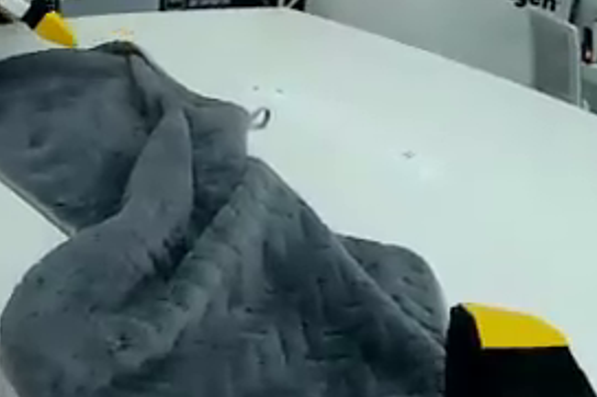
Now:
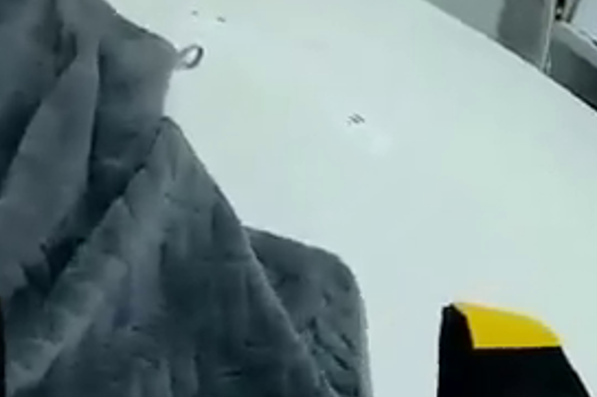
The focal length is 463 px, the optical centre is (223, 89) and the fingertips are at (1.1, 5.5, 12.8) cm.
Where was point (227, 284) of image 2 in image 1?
[321, 266]
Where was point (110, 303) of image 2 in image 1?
[225, 286]
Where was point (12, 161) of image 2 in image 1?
[124, 191]
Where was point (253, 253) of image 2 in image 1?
[340, 243]
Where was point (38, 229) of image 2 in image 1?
[157, 231]
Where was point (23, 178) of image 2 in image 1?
[136, 200]
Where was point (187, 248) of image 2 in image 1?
[284, 246]
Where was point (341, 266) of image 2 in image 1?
[415, 256]
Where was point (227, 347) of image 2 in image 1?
[327, 313]
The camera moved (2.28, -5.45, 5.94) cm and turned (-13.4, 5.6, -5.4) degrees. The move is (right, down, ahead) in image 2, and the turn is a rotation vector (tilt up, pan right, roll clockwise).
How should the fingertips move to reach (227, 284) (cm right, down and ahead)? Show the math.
Same point in image 1: (321, 266)
Lens distortion: large, but it mostly cancels out here
Corrected for the turn = (321, 266) rotated by (13.4, -5.6, 5.4) degrees = (259, 154)
Parallax in y = 154 - 284 = -130 px
Pixels from centre = 154 - 89 = 65 px
Depth = (focal length * move down - pixels from centre * move ahead) / parallax = (463 * (-5.45) - 65 * 5.94) / (-130) = (-2523.35 - 386.1) / (-130) = -2909.45 / (-130) = 22.4 cm
Right of the camera ≈ 0.2 cm
Down from the camera ≈ 10.1 cm
From the fingertips = (right, down, depth) - fingertips = (0.2, 10.1, 22.4) - (1.1, 5.5, 12.8) = (-0.9, 4.6, 9.6) cm
Is that point where the fingertips would close? no
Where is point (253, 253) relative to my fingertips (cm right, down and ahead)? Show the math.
Same point in image 1: (340, 243)
Lens distortion: large, but it mostly cancels out here
Corrected for the turn = (340, 243) rotated by (13.4, -5.6, 5.4) degrees = (279, 135)
Parallax in y = 135 - 253 = -118 px
Pixels from centre = 135 - 89 = 46 px
Depth = (focal length * move down - pixels from centre * move ahead) / parallax = (463 * (-5.45) - 46 * 5.94) / (-118) = (-2523.35 - 273.24) / (-118) = -2796.59 / (-118) = 23.7 cm
Right of the camera ≈ 1.6 cm
Down from the camera ≈ 8.8 cm
From the fingertips = (right, down, depth) - fingertips = (1.6, 8.8, 23.7) - (1.1, 5.5, 12.8) = (0.5, 3.3, 10.9) cm
Is that point where the fingertips would close? no
